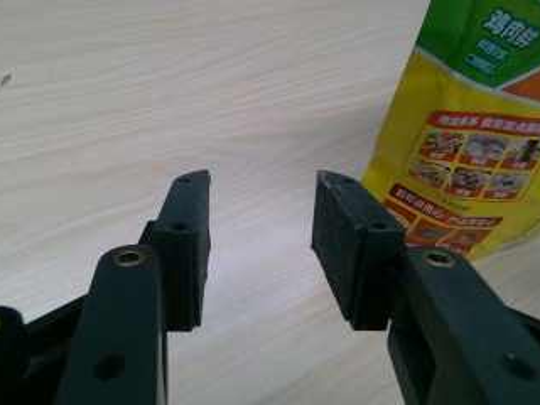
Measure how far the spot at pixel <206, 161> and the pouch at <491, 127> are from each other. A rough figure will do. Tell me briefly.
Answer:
Around 15 cm, point to point.
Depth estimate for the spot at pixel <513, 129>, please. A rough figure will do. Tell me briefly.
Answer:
15 cm.
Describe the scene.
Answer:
Two black gripper jaws reach over a pale surface with a wood-grain look. On the right is a yellow and green package with Chinese text and small pictures of food. The space between the jaws is empty.
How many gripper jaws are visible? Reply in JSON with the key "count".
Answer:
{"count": 2}
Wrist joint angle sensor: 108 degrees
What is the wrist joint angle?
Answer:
108 degrees
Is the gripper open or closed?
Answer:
The gripper is open, with a clear gap between its jaws.
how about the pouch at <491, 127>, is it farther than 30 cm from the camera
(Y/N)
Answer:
N
